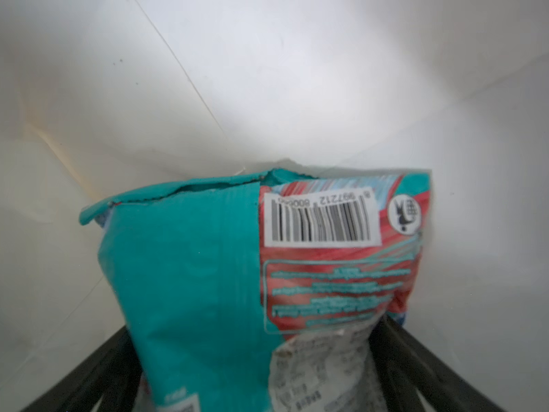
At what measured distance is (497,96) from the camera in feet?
0.227

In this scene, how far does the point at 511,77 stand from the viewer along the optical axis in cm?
6.7

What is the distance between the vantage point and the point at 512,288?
0.084 m

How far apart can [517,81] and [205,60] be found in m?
0.093

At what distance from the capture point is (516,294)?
0.276 feet

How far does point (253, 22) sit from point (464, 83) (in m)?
0.066

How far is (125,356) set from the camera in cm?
7.8

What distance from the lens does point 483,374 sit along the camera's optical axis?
92 mm

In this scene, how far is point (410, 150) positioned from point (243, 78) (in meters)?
0.061

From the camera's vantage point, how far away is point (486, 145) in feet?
0.241

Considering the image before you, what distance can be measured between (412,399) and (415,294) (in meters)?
0.031

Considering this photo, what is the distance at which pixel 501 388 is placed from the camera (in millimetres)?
91

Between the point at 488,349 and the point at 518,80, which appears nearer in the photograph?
the point at 518,80

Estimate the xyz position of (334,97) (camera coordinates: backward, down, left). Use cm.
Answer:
(-7.7, -3.4, -2.0)

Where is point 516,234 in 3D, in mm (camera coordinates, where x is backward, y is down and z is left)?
(-79, 8, -76)

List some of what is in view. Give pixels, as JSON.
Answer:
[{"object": "teal snack packet", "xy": [187, 267]}]

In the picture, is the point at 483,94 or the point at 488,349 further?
the point at 488,349
